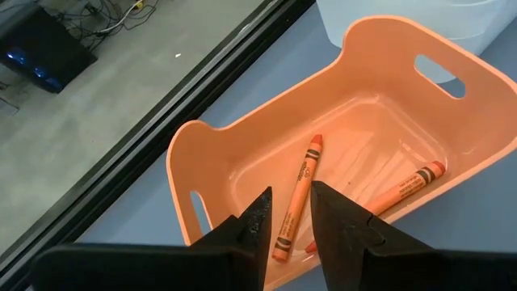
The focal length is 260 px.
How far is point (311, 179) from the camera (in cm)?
17.4
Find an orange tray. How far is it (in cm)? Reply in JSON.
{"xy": [243, 145], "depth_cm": 18.7}
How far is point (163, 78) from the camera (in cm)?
173.4
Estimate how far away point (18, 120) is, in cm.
210.3
